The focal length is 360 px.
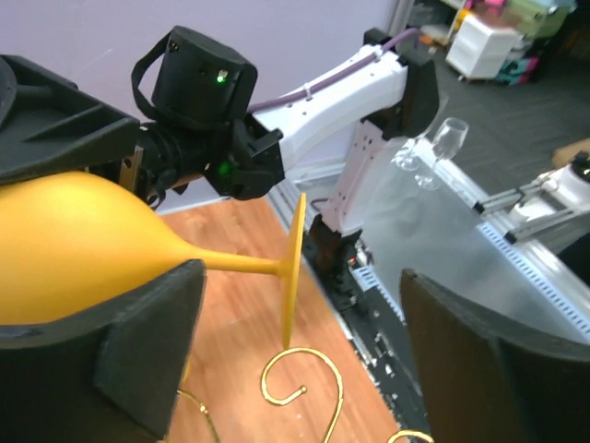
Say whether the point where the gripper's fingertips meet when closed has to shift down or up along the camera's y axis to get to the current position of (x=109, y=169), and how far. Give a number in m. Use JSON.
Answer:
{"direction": "up", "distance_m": 0.051}

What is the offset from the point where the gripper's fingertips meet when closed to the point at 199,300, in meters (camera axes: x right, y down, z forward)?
(-0.040, 0.012, -0.004)

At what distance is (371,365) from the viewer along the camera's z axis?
0.622 m

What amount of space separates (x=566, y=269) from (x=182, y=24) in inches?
38.48

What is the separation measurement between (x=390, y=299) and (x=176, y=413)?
1.411 feet

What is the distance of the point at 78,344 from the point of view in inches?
2.65

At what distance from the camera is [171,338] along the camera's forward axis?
0.375ft

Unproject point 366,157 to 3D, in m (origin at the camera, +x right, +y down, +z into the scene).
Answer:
(0.095, -0.097, 0.521)

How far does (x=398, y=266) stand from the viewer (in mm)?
786

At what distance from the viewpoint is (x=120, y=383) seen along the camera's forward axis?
83 mm

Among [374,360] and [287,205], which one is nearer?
[374,360]

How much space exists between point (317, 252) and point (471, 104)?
3.054 m

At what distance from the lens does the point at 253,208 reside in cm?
83.2

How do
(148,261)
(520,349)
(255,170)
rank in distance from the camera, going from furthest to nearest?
(255,170) > (148,261) > (520,349)

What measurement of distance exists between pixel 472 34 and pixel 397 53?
350.1cm

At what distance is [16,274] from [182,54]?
184mm

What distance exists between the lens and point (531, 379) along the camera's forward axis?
0.205ft

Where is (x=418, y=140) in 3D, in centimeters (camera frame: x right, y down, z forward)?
(36.3, -26.0, 111.1)

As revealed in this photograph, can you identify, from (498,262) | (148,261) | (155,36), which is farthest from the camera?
(498,262)

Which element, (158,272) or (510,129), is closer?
(158,272)

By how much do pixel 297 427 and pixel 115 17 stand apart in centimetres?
67.5

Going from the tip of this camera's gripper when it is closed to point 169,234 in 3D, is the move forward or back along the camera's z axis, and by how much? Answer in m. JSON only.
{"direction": "forward", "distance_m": 0.022}

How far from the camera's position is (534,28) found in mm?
3166

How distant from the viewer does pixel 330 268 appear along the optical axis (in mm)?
705

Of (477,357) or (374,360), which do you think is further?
(374,360)

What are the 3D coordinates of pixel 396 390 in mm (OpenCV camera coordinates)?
(161, 279, 600)

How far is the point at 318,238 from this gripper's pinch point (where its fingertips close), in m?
0.500
